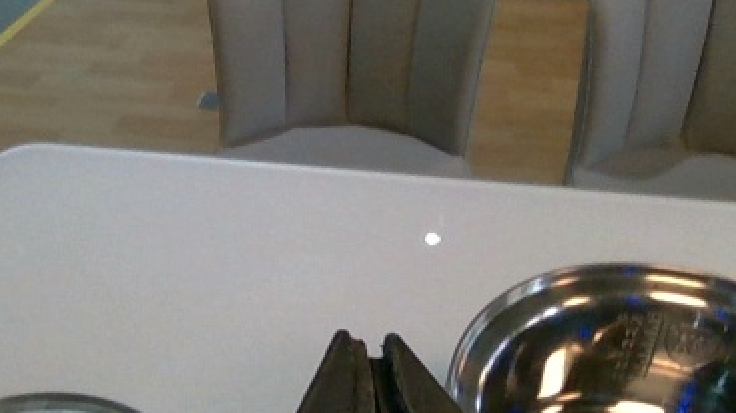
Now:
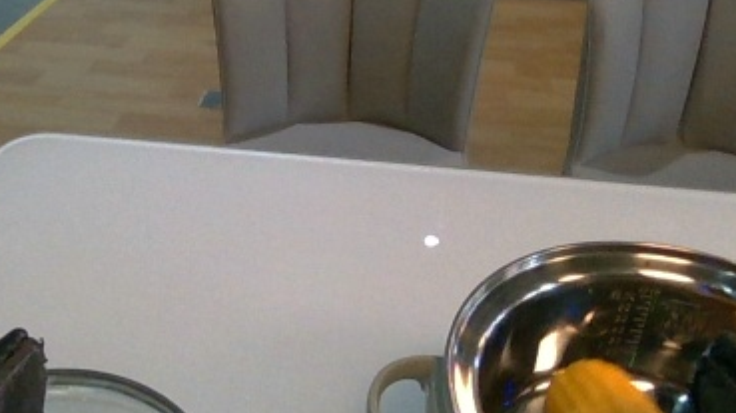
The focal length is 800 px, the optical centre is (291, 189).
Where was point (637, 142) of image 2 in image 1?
[640, 145]
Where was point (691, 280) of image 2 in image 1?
[703, 304]
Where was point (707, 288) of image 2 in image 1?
[721, 313]
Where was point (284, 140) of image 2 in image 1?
[282, 146]
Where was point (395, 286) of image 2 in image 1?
[395, 301]
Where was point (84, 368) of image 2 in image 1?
[74, 391]
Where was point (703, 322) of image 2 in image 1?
[716, 346]
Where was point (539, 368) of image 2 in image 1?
[543, 394]
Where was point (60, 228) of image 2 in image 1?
[52, 242]
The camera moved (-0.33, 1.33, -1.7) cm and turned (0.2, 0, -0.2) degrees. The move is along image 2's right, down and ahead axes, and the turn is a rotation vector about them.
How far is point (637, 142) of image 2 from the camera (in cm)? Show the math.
Match in image 1: (640, 145)
Lens distortion: small
Without the rotation = (640, 145) rotated by (-0.2, 0, 0.2) degrees = (640, 149)
Parallax in y = 149 - 142 = 7 px, too small to triangulate
Estimated depth: about 147.5 cm
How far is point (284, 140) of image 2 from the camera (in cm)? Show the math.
Match in image 1: (282, 146)
Lens distortion: small
Without the rotation = (282, 146) rotated by (-0.2, 0, 0.2) degrees = (282, 149)
Parallax in y = 149 - 140 = 9 px, too small to triangulate
Estimated depth: about 149.4 cm
